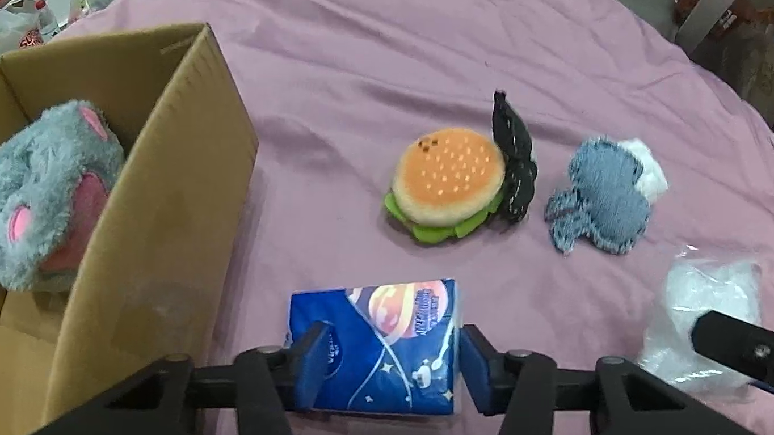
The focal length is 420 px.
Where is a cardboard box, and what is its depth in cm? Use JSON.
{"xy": [102, 342], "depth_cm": 8.6}
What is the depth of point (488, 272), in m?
0.193
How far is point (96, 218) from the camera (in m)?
0.147
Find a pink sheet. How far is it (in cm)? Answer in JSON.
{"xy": [367, 30], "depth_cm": 28.4}
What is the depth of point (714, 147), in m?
0.278
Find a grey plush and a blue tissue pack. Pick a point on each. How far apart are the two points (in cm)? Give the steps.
Grey plush: pixel (604, 209), depth ≈ 19.7 cm
Blue tissue pack: pixel (392, 347), depth ≈ 13.4 cm
Difference in the image plane ≈ 11.8 cm
Depth difference = 19.7 − 13.4 = 6.3 cm
Straight-line distance = √(difference in the image plane² + depth difference²) = √(11.8² + 6.3²) = 13.4 cm
